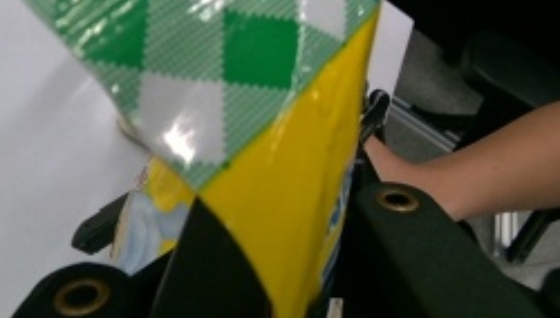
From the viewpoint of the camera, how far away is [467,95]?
63.91 inches

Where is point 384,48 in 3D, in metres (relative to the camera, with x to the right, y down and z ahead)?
(0.110, -0.119, 0.525)

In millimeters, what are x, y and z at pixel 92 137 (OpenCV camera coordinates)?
(-130, -15, 327)

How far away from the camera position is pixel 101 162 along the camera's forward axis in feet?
1.058

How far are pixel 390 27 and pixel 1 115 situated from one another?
1.346ft

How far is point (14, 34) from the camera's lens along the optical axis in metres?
0.331

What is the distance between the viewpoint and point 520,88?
0.468m

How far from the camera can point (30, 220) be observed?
0.285m

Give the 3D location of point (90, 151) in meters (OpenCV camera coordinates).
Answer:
(-0.129, -0.005, 0.322)

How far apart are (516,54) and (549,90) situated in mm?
46

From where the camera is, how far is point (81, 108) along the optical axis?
331 mm

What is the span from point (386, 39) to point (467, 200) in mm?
240

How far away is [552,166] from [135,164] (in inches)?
11.85

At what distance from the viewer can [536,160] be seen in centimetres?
37.2

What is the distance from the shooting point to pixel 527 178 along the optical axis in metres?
0.370

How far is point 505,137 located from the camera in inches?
14.92
